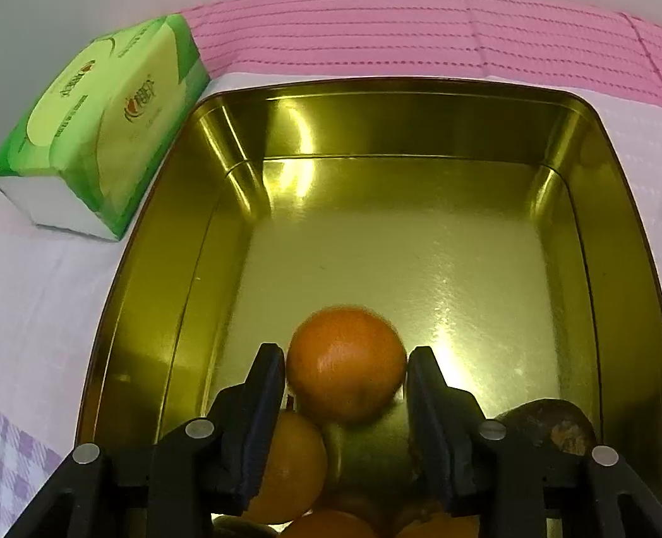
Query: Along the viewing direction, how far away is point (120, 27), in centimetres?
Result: About 34.1 cm.
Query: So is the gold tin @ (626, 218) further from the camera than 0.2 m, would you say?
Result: No.
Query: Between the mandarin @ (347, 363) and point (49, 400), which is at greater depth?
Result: Point (49, 400).
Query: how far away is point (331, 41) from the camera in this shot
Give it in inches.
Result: About 9.5 in.
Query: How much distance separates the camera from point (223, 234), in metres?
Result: About 0.177 m.
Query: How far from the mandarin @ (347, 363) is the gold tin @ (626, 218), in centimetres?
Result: About 10.6 cm.
